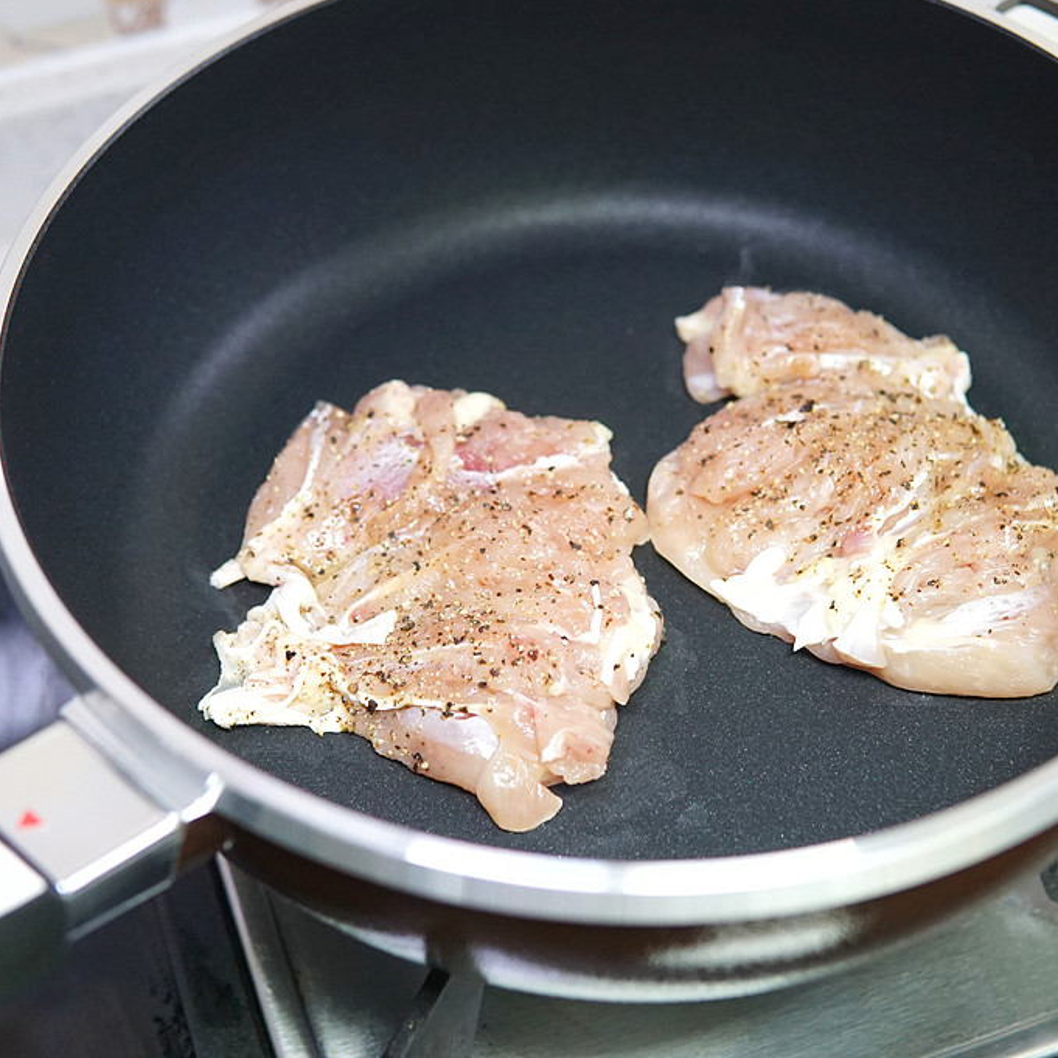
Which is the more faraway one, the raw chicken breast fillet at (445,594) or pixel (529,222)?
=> Pixel (529,222)
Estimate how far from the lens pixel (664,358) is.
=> Approx. 552 millimeters
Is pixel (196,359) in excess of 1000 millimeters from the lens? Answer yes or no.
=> No
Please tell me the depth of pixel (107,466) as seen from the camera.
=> Approx. 510 millimeters
